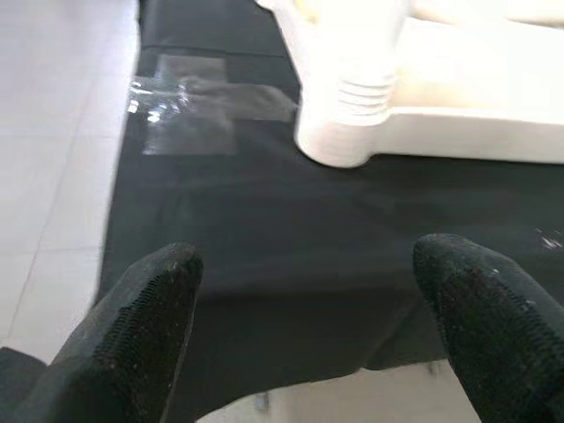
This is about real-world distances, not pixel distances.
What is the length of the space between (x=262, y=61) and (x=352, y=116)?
17.4 cm

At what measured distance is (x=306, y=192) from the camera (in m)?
0.223

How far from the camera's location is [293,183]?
22.7 cm

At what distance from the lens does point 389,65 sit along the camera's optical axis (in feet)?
0.673

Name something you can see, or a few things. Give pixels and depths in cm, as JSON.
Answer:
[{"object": "corner socket", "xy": [353, 115], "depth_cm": 22.3}]

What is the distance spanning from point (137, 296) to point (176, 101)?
238 mm

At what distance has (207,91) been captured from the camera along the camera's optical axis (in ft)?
0.975

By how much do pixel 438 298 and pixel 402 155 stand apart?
0.657ft

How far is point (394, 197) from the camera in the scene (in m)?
0.232

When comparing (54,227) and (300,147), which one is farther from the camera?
(54,227)

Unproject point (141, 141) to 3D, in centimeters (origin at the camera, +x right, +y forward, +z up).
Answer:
(-9.5, 23.5, 4.8)

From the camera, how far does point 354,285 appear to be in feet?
0.672

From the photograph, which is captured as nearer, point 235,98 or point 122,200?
point 122,200

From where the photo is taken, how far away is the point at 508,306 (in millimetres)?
66

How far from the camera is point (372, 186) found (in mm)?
236

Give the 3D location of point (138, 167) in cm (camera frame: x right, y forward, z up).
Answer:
(-8.9, 21.6, 2.8)

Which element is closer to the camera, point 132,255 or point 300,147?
point 132,255
